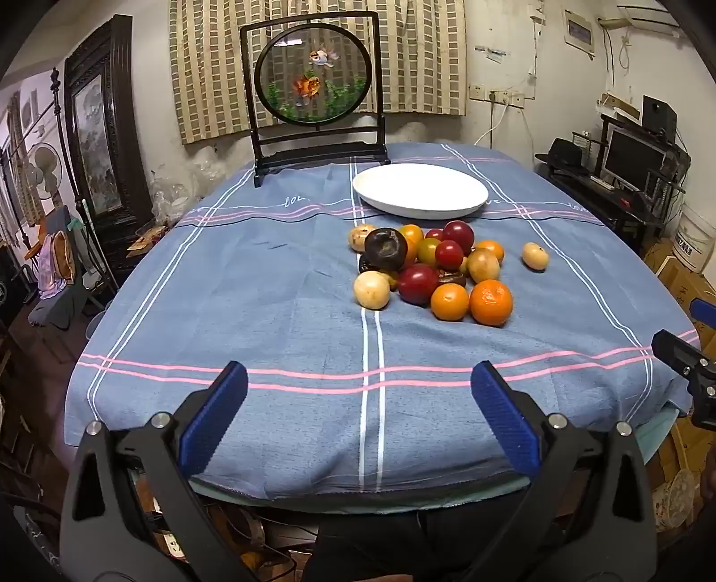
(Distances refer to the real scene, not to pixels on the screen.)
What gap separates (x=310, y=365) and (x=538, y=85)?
1.73 meters

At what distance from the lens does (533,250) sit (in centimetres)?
30.9

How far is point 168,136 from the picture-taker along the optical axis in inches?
43.96

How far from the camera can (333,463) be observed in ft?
0.54

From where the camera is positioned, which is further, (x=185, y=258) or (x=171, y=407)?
(x=185, y=258)

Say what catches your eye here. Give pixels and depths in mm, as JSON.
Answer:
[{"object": "round goldfish screen", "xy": [313, 74], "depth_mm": 544}, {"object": "red fruit", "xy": [418, 283], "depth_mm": 267}, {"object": "biggest mandarin", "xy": [491, 302], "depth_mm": 239}, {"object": "dark brown fruit", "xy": [385, 249], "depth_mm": 289}, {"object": "blue striped tablecloth", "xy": [269, 314], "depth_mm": 282}, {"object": "white plate", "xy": [419, 190], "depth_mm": 521}]

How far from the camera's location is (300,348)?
0.24 meters

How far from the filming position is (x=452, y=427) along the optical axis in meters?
0.17

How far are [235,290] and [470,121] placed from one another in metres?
1.40

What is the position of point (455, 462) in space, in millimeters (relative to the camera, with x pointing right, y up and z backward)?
(71, -130, -161)

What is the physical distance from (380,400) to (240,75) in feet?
4.87

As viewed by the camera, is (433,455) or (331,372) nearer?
(433,455)

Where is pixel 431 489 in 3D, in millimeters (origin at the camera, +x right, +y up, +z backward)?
(65, -183, -188)

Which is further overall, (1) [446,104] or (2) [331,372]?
(1) [446,104]

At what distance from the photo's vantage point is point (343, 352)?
23.5 cm

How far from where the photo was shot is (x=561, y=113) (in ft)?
3.40

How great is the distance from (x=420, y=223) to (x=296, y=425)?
0.34 m

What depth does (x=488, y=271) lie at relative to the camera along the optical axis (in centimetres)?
28.0
